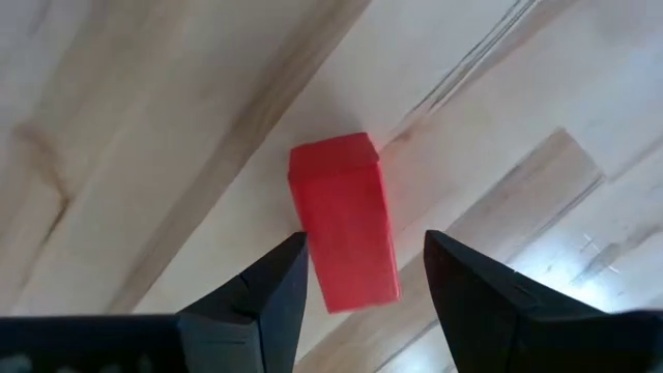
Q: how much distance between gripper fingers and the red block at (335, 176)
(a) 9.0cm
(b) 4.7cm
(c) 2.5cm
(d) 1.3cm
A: (c) 2.5cm
